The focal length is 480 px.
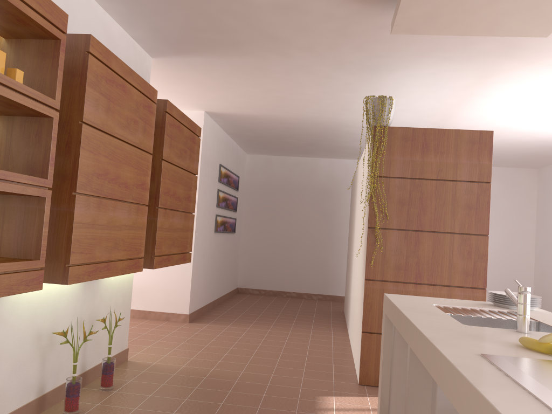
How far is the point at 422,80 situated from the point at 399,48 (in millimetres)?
738

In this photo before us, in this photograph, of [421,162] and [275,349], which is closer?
[421,162]

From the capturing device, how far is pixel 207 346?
4.49 metres

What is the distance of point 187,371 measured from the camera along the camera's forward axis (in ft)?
12.1

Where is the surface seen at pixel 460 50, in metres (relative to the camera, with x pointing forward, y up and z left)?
(3.42, 1.12, -1.32)

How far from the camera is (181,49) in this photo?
3768 millimetres

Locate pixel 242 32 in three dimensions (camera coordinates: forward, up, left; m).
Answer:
(3.36, 1.23, 0.23)

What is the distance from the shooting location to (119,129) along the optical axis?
2.66m

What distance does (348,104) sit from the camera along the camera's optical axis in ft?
16.4

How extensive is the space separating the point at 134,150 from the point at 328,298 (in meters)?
6.05

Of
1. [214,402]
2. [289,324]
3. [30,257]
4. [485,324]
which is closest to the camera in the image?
[30,257]

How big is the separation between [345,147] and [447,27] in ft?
15.1

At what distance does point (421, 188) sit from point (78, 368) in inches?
108

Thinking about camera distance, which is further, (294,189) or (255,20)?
(294,189)

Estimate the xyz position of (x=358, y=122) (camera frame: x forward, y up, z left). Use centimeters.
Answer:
(573, 101, -99)

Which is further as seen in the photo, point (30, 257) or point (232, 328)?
point (232, 328)

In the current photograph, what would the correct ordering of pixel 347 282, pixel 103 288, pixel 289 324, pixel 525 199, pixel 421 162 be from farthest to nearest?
pixel 525 199
pixel 347 282
pixel 289 324
pixel 421 162
pixel 103 288

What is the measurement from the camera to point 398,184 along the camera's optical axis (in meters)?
3.70

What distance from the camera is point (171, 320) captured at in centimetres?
557

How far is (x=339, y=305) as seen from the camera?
7799 millimetres

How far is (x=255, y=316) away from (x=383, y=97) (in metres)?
3.62

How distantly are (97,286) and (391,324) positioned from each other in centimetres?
198

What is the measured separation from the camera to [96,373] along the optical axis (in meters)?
3.35
